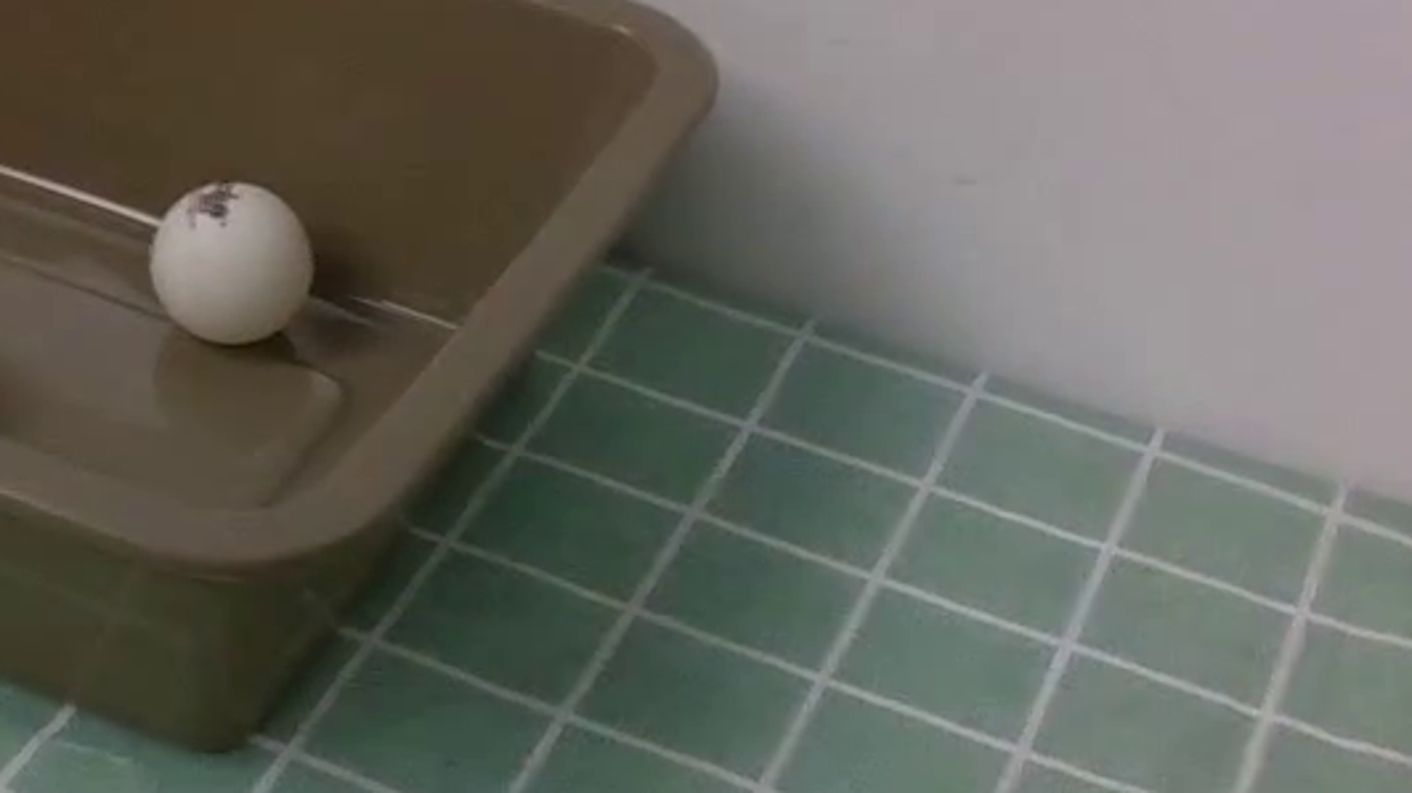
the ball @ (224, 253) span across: 4.1 cm
